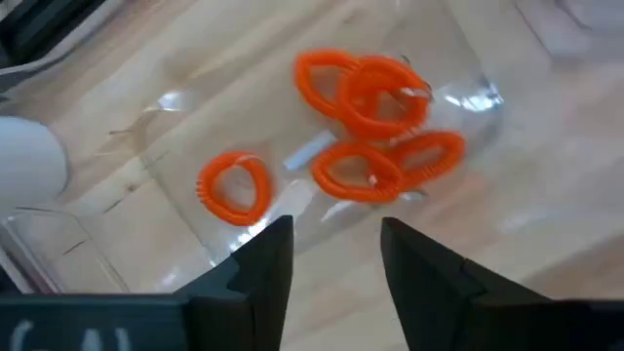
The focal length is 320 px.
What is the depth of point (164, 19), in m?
0.207
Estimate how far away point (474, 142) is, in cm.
19.6
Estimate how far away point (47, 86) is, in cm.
22.6
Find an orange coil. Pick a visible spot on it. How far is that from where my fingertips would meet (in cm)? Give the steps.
Where the fingertips would meet: pixel (344, 234), depth ≈ 11.0 cm
Orange coil: pixel (241, 218), depth ≈ 21.9 cm
Ahead = object depth - fingertip depth = 21.9 - 11.0 = 10.9 cm
Right of the fingertips ≈ -6.1 cm
Down from the fingertips ≈ 0.9 cm
Total distance = sqrt(ahead^2 + right^2 + down^2) = sqrt(10.9^2 + (-6.1)^2 + 0.9^2) = 12.5 cm
